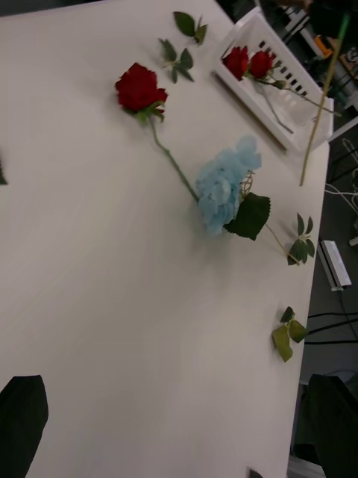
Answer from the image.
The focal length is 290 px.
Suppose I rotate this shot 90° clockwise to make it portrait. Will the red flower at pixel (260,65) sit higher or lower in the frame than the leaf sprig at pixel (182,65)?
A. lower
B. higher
A

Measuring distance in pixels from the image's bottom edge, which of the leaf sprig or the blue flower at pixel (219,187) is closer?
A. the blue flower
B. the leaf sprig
A

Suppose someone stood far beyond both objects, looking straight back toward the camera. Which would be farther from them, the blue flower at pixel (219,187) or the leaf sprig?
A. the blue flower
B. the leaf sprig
A

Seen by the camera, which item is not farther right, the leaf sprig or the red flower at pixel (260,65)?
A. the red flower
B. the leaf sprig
B

